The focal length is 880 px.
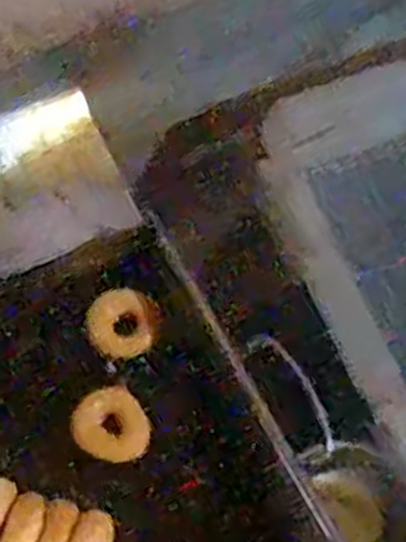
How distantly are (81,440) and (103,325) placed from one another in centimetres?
11.7

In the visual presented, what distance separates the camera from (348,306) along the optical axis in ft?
2.703

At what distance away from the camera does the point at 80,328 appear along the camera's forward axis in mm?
867

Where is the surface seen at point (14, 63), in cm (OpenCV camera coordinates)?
(-17.9, -19.6, 83.0)

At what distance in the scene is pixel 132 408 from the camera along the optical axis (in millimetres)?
856

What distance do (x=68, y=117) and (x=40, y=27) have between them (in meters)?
0.088

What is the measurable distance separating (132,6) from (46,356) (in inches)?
13.64

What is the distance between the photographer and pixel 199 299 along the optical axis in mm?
812

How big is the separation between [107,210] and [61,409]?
203 mm

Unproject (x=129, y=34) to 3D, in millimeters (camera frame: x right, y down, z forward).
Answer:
(-71, -227, 854)

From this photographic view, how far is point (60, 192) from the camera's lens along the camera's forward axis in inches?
33.93

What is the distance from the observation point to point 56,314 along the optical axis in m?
0.862

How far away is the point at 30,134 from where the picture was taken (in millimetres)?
845

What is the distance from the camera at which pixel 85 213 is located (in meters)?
0.870

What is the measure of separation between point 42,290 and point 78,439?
0.151 metres

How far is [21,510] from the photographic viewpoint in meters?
0.666

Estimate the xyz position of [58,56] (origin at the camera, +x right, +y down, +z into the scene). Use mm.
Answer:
(-138, -205, 840)

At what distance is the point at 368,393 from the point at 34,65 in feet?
1.446
